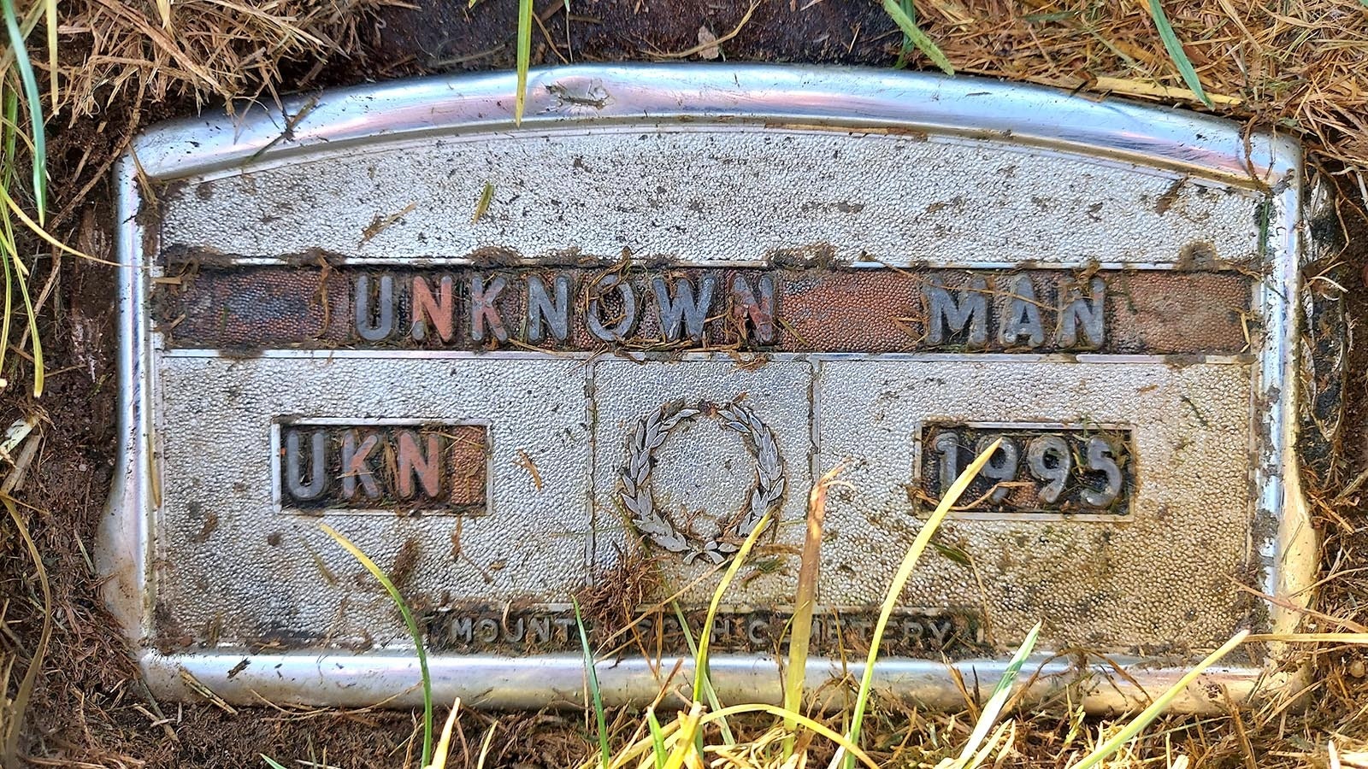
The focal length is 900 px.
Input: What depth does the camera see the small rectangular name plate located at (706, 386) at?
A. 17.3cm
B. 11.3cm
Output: A
